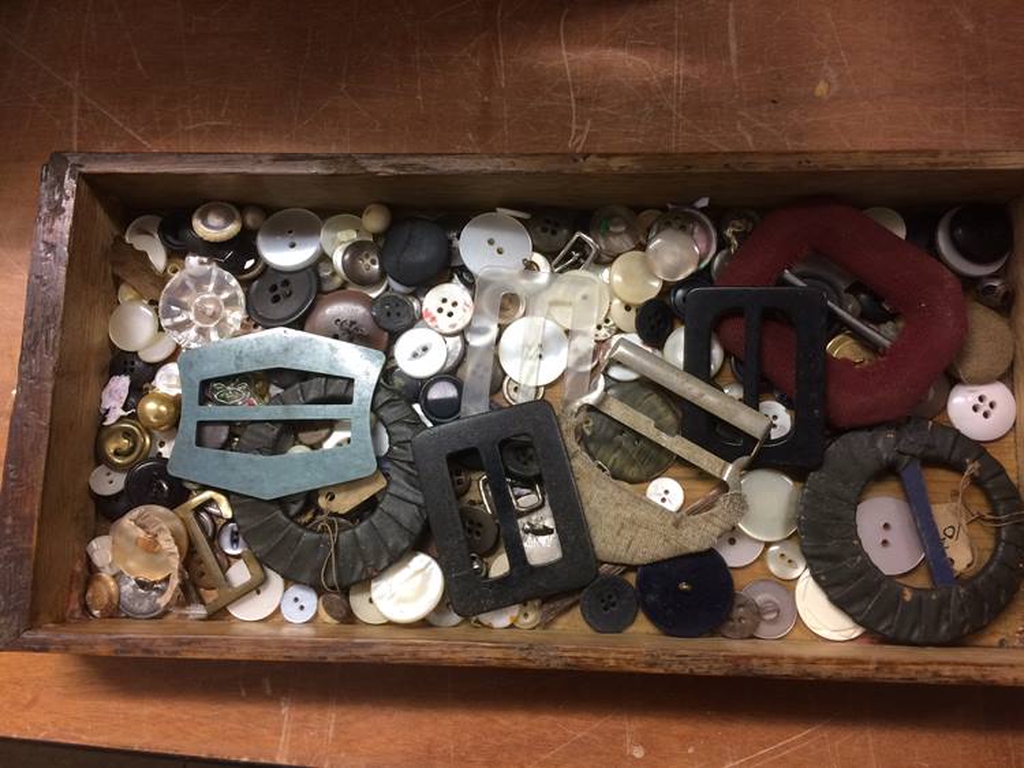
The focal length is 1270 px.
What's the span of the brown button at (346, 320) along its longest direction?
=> ~2.4 cm
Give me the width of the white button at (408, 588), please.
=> ~2.1 cm
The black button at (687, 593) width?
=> ~2.6 cm
